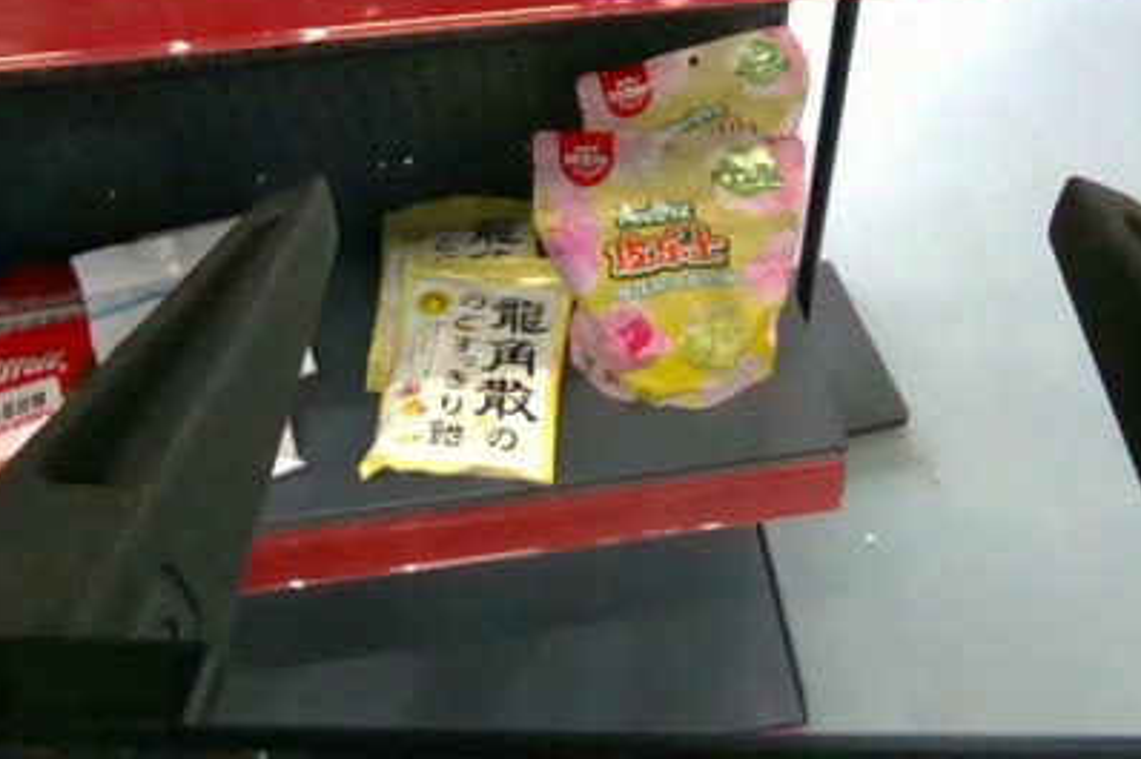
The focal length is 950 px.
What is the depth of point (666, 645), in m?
0.993
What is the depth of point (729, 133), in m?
0.612
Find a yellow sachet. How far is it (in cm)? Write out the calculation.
Pixel: (483, 316)
Endpoints: (398, 361), (560, 380)
Size in pixels = √((560 − 398)² + (380 − 361)²) = 163 px
Physical size ≈ 11.9 cm
Depth = focal length × physical size / size in pixels = 950 × 11.9 / 163 = 69.4 cm
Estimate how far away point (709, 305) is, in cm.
64.2
